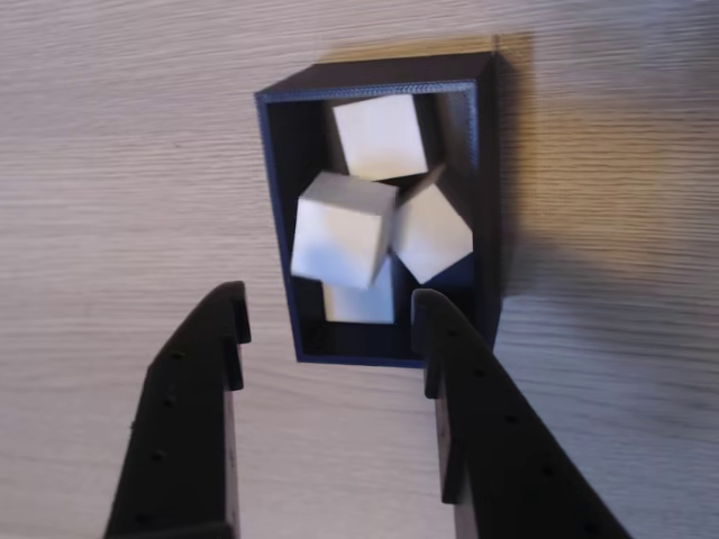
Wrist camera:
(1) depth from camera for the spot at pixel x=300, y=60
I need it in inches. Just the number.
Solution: 6.4
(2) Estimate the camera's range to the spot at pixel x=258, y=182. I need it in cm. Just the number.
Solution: 18.3
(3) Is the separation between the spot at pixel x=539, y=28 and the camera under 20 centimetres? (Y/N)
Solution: Y
